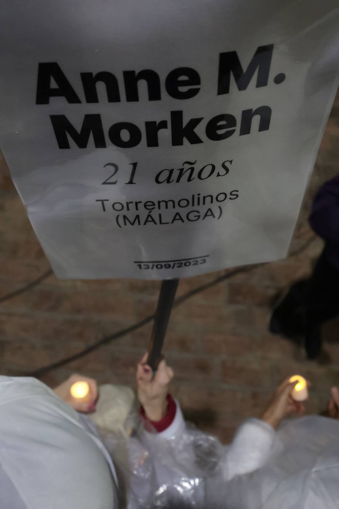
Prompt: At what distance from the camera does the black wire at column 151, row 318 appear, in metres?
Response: 2.470 metres.

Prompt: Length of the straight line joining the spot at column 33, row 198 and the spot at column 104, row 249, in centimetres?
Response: 18.5 centimetres.

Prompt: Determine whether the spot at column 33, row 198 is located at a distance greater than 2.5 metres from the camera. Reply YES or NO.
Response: NO.

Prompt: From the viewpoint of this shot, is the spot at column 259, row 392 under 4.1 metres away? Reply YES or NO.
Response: YES.

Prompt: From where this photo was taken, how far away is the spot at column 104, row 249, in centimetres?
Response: 112.4 centimetres.

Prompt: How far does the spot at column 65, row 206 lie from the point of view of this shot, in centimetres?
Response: 105.9 centimetres.

